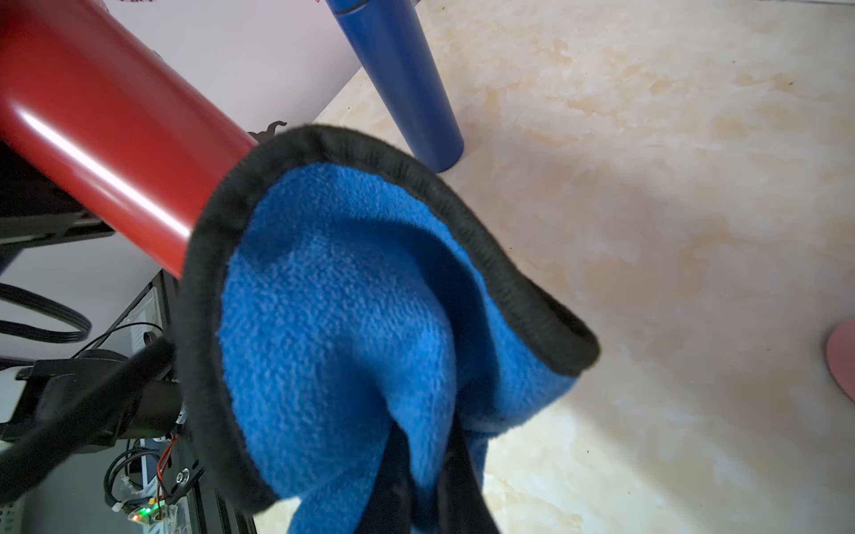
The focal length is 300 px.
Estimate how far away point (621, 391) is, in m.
0.234
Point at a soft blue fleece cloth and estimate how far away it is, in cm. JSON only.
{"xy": [366, 334], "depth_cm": 7.0}
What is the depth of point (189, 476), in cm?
34.4
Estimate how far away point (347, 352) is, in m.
0.070
